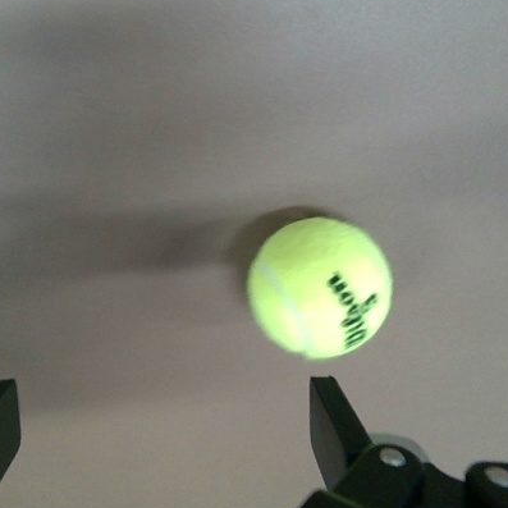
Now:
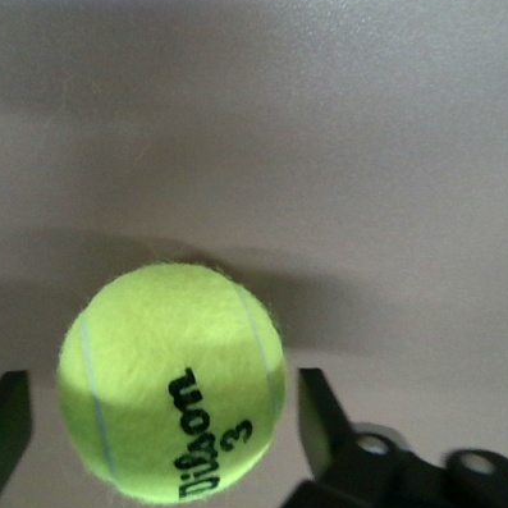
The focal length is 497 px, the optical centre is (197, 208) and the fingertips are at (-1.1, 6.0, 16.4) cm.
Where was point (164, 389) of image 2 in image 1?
[324, 285]
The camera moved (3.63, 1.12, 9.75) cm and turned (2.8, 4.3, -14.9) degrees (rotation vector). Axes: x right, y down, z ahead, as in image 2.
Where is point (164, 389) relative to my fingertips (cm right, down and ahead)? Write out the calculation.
In image 1: (324, 285)
Lens distortion: small
With the camera's turn undone = (324, 285) rotated by (-2.8, -4.3, 14.9) degrees = (260, 334)
Shift in x = 260 - 164 = 96 px
Pixels from centre = 260 - 197 = 63 px
Depth = (focal length * move right - pixels from centre * move ahead) / shift = (497 * 3.63 - 63 * 9.75) / 96 = (1804.11 - 614.25) / 96 = 1189.86 / 96 = 12.4 cm
Right of the camera = (x - centre x) * depth / focal length = (164 - 197) * 12.4 / 497 = -0.8 cm
Down from the camera = (y - centre y) * depth / focal length = (389 - 208) * 12.4 / 497 = 4.5 cm
From the fingertips = (right, down, depth) - fingertips = (-0.8, 4.5, 12.4) - (-1.1, 6.0, 16.4) = (0.3, -1.5, -4.0) cm
Would the fingertips close on that exact spot? no
